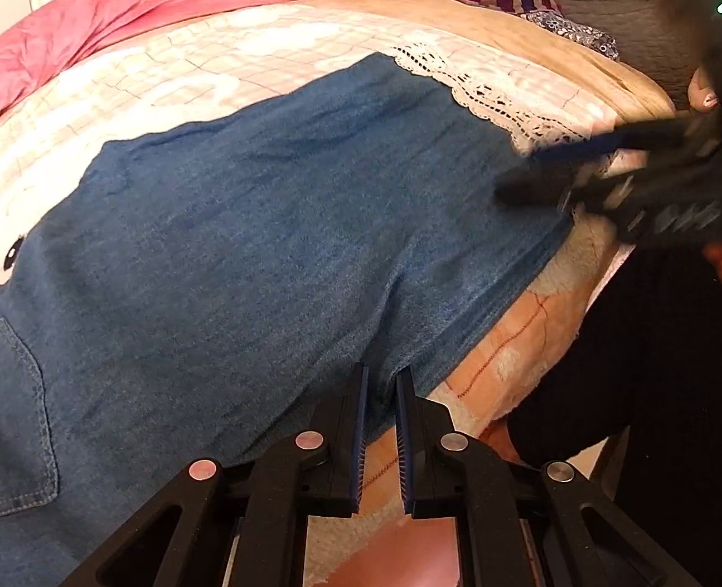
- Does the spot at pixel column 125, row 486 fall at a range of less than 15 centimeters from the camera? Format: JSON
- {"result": true}
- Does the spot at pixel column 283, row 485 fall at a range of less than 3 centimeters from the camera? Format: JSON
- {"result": false}
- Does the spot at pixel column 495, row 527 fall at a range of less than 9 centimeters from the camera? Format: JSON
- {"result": true}
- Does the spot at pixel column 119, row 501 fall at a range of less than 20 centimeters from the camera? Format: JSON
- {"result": true}
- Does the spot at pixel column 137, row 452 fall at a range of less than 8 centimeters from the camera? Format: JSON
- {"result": false}
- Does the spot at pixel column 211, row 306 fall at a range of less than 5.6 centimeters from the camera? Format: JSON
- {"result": false}
